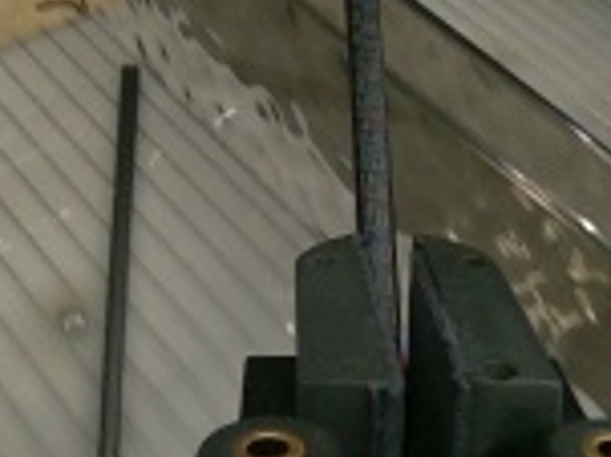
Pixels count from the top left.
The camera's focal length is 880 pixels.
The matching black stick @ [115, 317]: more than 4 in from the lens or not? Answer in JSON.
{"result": true}
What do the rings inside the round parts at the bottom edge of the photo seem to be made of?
They seem to be made of a brass-coloured metal.
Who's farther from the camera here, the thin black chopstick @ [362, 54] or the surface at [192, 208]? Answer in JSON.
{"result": "surface at [192, 208]"}
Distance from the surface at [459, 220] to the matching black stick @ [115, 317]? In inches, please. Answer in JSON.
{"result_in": 3.8}
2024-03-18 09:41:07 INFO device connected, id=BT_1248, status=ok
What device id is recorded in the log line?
The device id is BT_1248.
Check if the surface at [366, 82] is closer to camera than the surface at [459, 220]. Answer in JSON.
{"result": true}
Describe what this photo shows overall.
A dark gripper at the bottom of the view has a thin dark stick at its jaws. Another dark stick lies to the left on a pale surface with diagonal lines. A shiny, brownish-grey area with reflections runs behind the gripper.
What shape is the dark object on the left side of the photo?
It is long, thin and straight, like a rod.
